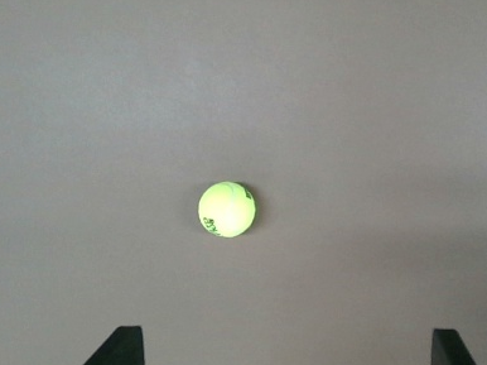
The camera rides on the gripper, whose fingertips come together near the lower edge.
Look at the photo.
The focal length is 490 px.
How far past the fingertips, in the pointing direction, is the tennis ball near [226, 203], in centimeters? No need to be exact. 42
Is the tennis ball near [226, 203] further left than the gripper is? yes
